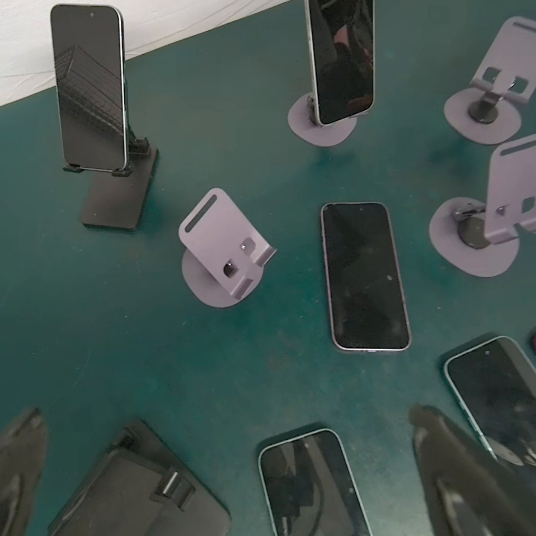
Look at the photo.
Does the left side of the frame lie nearer to the black stand seen at [113, 206] than the right side does? Format: JSON
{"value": "yes"}
Suppose a robot must pull the dark phone seen at [366, 301], not push it, so it lines up with the image centre. Which side of the dark phone seen at [366, 301] should the gripper hold, left or right? Format: JSON
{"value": "left"}
